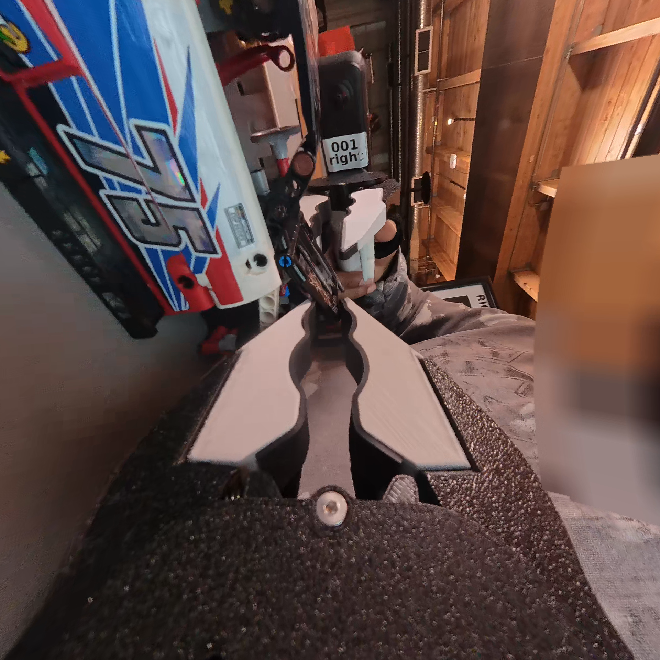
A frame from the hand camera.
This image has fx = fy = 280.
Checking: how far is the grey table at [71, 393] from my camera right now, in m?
0.073 m
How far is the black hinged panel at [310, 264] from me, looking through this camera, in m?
0.127 m
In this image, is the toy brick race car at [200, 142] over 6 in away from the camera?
no
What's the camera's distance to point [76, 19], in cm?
5.6 cm
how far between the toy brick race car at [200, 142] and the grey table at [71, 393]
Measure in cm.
7.4 cm
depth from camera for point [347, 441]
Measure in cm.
22.5 cm
